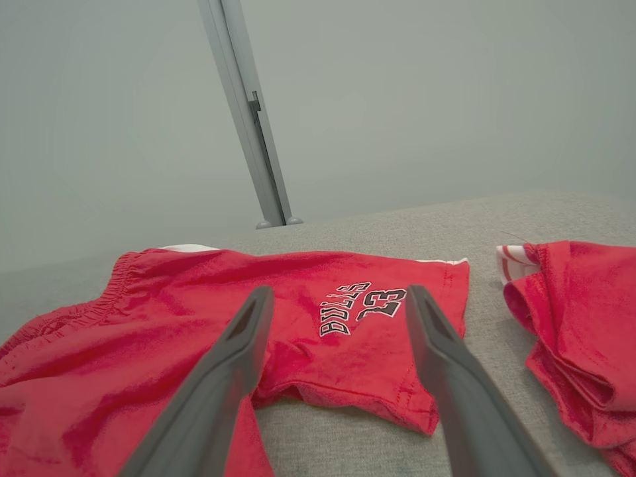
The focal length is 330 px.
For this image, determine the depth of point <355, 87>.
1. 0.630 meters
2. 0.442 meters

1. 0.630 meters

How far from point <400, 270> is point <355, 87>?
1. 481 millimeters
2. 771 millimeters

1. 481 millimeters

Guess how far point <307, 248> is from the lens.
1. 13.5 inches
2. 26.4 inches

1. 13.5 inches

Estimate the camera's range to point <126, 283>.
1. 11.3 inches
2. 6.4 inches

1. 11.3 inches

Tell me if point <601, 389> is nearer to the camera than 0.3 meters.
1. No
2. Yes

2. Yes

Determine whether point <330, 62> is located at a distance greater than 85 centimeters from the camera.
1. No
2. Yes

1. No

